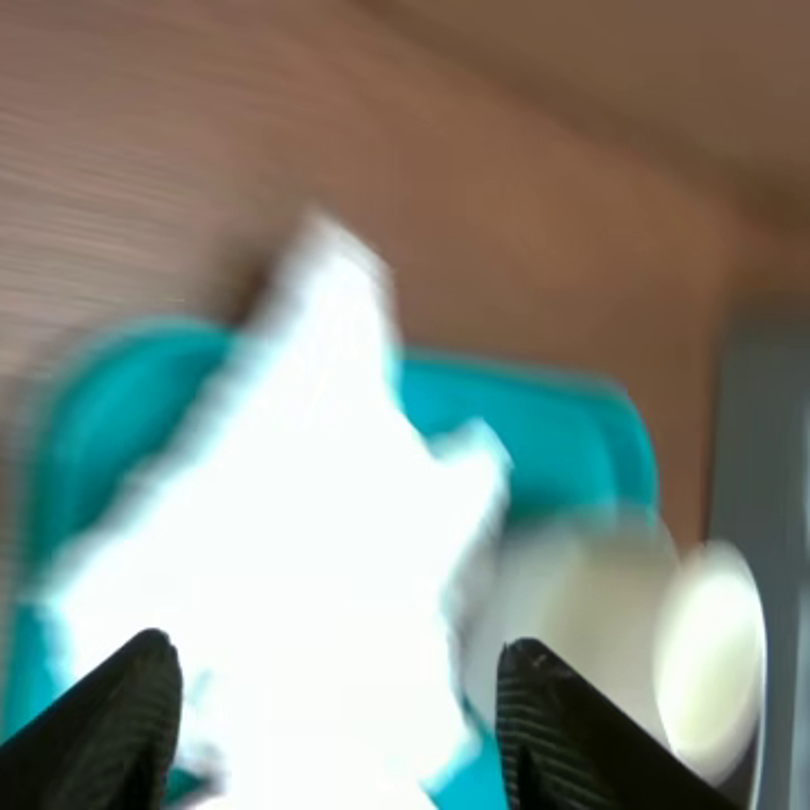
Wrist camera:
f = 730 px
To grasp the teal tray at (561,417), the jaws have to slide right.
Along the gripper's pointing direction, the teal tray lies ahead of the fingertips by 0.245 m.
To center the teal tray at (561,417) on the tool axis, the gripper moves 0.106 m right and 0.088 m down.
